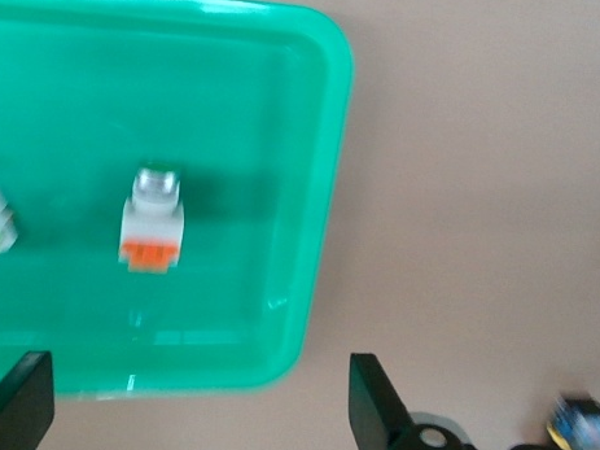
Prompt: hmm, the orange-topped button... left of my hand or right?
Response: Left

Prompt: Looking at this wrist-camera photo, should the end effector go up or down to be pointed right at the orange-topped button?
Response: Up

